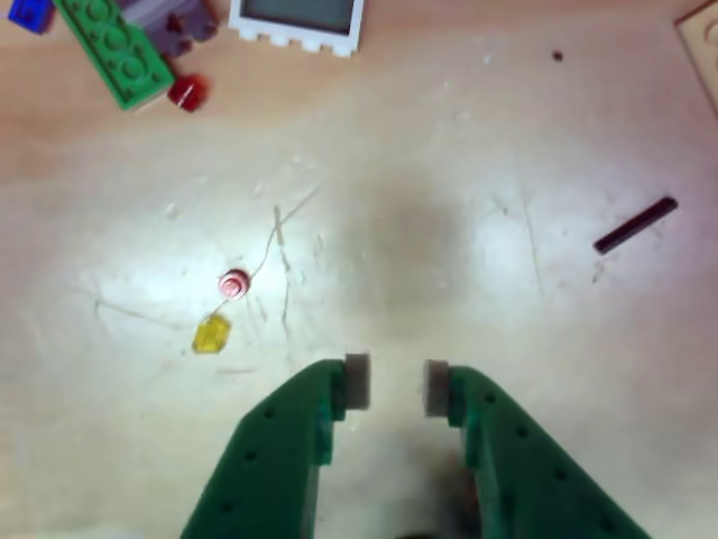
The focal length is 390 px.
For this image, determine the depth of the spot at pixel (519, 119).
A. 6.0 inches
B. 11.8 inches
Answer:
A
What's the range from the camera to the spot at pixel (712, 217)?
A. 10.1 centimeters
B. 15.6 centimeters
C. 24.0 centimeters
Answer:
B
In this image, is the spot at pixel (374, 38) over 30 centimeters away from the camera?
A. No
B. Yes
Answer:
A
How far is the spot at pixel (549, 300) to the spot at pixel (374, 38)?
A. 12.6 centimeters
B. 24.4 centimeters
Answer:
A
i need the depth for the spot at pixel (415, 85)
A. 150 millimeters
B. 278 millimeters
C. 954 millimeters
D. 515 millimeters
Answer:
A
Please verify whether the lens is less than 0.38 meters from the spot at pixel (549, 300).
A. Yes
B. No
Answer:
A
